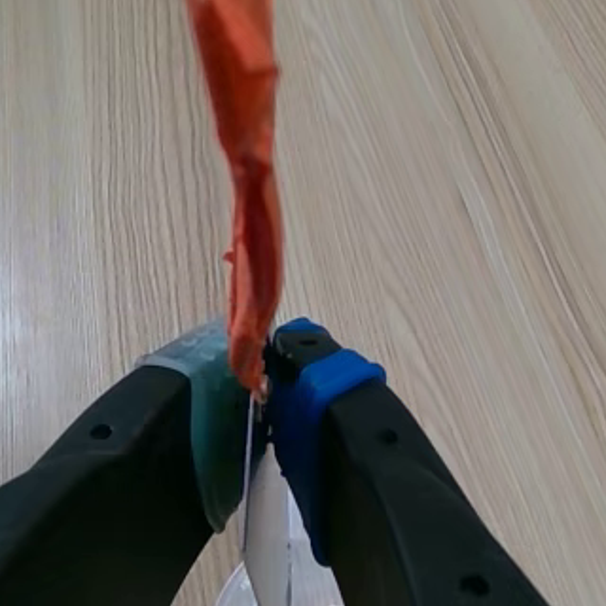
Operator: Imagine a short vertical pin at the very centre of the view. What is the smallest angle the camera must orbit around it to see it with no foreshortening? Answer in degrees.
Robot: 58
